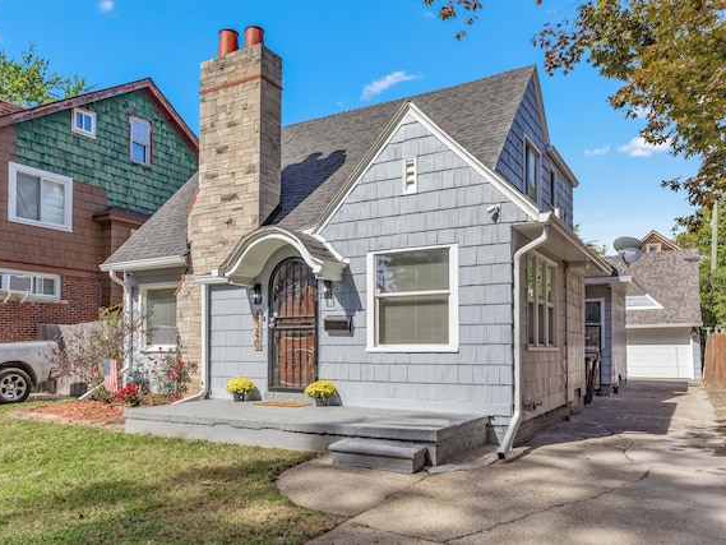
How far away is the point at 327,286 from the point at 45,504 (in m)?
4.52

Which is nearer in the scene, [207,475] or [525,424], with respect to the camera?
[207,475]

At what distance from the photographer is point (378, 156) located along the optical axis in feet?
27.2

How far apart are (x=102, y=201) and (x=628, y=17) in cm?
1421

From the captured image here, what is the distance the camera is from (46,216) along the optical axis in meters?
15.3

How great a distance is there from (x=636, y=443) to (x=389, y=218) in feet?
14.1

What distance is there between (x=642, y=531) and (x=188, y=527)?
10.7 ft

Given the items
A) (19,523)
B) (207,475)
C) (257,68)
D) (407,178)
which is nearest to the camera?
(19,523)

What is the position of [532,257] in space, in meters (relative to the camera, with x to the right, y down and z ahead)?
(2.38, -0.22, 8.40)

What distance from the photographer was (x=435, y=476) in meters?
5.78

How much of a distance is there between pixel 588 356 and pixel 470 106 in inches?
302

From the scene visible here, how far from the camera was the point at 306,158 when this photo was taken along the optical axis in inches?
451

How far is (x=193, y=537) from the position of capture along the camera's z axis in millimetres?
4045

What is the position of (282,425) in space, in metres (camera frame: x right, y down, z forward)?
(-0.95, 1.80, 6.96)

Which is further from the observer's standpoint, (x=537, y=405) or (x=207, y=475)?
(x=537, y=405)

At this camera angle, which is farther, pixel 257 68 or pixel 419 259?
pixel 257 68

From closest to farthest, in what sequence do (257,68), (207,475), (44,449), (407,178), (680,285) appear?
(207,475)
(44,449)
(407,178)
(257,68)
(680,285)

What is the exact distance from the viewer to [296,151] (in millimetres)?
12058

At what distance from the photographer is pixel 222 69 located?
10321 millimetres

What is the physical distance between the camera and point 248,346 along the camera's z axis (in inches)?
366

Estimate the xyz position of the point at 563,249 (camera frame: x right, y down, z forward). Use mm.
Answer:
(3003, -345, 8993)

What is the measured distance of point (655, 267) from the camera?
2690cm

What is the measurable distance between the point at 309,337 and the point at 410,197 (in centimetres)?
254
